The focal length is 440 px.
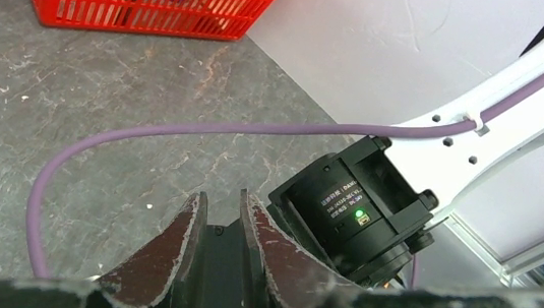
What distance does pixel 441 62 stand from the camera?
79.3 cm

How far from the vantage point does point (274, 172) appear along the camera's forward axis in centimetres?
67.6

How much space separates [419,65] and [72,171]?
617 millimetres

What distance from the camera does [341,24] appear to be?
85.2cm

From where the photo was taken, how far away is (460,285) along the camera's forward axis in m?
0.760

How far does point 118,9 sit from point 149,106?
6.15 inches

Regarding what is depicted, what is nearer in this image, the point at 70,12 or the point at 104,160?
the point at 104,160

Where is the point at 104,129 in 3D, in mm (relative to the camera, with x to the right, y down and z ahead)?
(-216, -32, 546)

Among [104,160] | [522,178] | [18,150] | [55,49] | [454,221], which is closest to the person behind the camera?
[18,150]

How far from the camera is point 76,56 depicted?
0.597 metres

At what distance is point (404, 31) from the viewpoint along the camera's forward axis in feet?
2.634

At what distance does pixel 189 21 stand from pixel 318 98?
32.6cm

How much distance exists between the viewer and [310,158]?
0.751 m

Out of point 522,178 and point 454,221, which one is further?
point 454,221

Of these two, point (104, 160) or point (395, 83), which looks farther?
point (395, 83)

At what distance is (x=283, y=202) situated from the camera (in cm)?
29.5

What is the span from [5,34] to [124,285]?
609 millimetres

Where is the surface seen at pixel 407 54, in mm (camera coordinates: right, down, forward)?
(241, -180, 816)

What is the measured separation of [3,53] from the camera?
0.529 meters

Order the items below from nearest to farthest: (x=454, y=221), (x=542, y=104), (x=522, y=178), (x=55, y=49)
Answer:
1. (x=542, y=104)
2. (x=55, y=49)
3. (x=522, y=178)
4. (x=454, y=221)

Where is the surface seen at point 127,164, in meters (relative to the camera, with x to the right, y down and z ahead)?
(-0.180, 0.013, 0.533)

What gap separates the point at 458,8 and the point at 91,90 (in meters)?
0.596

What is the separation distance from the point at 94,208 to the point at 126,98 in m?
0.192
